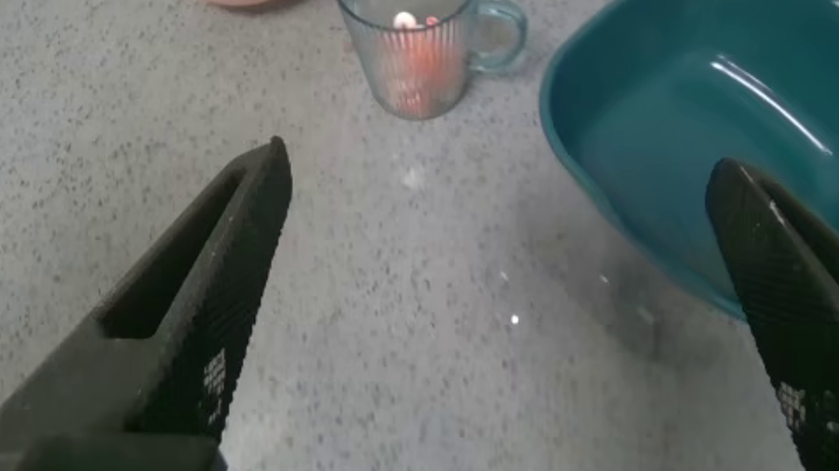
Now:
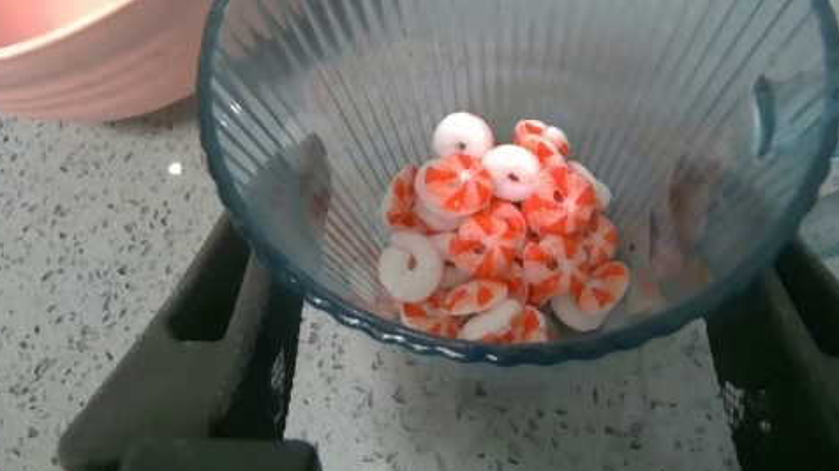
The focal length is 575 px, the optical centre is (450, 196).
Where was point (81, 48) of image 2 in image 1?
out of view
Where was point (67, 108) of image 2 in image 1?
out of view
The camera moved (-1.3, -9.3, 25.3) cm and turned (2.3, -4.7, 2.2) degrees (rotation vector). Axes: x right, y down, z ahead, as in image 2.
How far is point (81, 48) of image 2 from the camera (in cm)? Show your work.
Same point in image 1: out of view, so can't triangulate
Depth ≈ 14.1 cm
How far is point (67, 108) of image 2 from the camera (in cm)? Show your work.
Same point in image 1: out of view, so can't triangulate
Depth ≈ 16.4 cm
